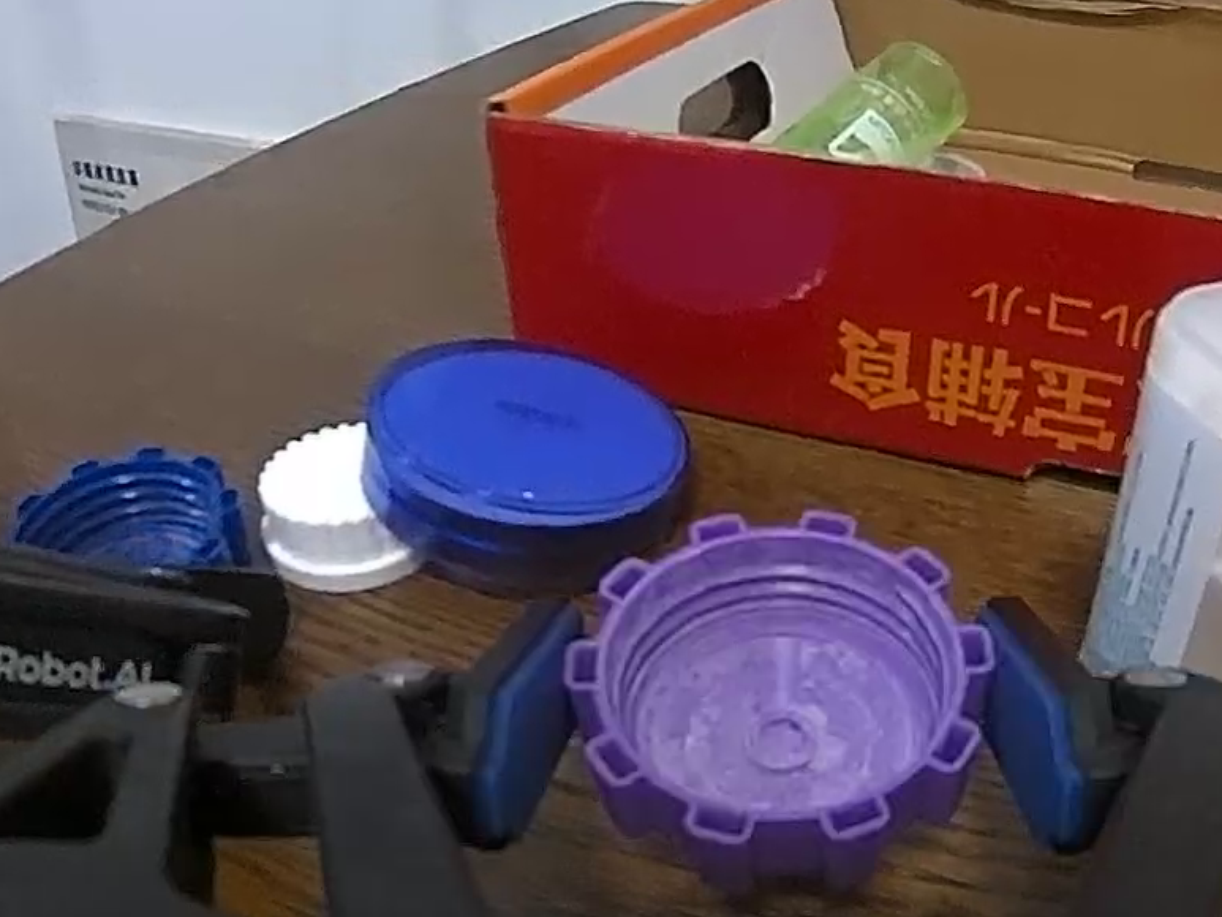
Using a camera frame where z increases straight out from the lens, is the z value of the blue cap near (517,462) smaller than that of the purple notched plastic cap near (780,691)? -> No
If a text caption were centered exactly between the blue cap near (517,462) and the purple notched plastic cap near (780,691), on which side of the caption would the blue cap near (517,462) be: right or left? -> Left
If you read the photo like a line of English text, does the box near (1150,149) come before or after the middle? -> After
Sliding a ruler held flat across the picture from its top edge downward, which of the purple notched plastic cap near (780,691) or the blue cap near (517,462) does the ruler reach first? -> The blue cap
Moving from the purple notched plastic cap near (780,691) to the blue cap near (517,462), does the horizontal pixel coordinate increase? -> No
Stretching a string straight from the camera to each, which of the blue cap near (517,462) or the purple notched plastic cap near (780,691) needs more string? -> The blue cap
